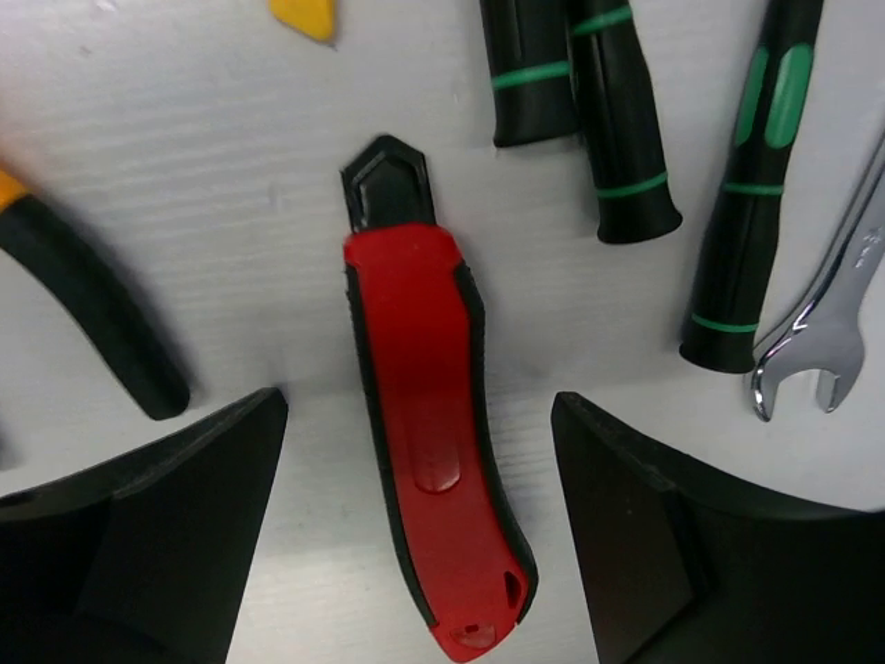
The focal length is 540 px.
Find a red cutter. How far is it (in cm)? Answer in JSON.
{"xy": [430, 443], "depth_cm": 13.6}
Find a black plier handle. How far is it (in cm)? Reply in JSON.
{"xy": [83, 311], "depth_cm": 12.0}
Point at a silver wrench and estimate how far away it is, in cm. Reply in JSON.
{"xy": [830, 325], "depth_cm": 15.4}
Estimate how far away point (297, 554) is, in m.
0.17
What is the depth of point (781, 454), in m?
0.18
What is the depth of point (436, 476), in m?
0.14
